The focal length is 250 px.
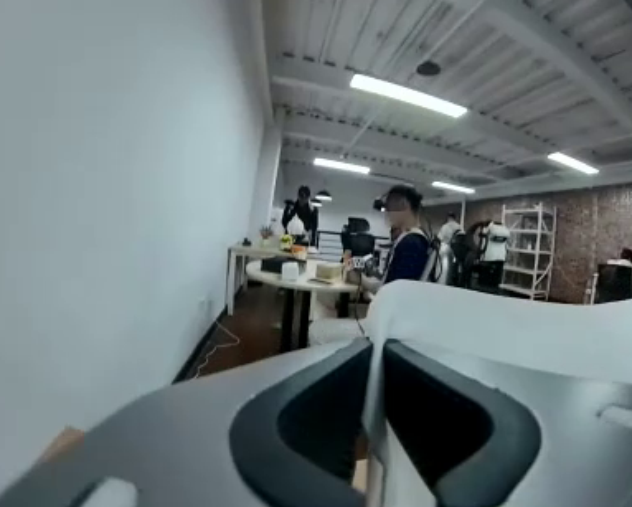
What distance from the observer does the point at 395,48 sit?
192.5cm

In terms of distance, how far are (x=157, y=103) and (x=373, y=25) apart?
201.0 cm

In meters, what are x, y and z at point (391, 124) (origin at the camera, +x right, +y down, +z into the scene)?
(1.236, -2.205, 3.746)

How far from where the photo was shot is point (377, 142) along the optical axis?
4.17 metres

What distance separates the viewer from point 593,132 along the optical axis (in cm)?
199.8

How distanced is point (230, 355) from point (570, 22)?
3886 mm

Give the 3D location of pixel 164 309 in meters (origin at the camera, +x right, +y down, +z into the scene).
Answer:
(-0.834, 0.316, 1.322)

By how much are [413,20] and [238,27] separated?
4.809 ft

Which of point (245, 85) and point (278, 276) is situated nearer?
point (278, 276)

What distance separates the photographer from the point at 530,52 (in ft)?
4.26

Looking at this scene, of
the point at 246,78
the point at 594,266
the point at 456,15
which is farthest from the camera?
the point at 594,266

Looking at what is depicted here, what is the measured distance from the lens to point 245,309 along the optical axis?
9.773 ft

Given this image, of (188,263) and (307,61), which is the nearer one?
(188,263)

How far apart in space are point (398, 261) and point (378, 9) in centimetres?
210.4

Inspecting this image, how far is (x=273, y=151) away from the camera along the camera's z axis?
147.67 inches

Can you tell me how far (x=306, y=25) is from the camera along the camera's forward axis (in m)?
1.84

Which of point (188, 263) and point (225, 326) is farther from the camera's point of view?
point (225, 326)

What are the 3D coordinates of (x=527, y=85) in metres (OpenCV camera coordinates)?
(2.303, -1.883, 1.752)

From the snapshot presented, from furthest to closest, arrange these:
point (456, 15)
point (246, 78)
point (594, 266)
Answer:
point (594, 266) > point (246, 78) > point (456, 15)

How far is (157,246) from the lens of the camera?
1.19 metres

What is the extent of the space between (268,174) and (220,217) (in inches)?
70.73

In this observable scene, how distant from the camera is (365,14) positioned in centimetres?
155.4

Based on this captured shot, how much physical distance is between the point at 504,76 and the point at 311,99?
8.902 ft
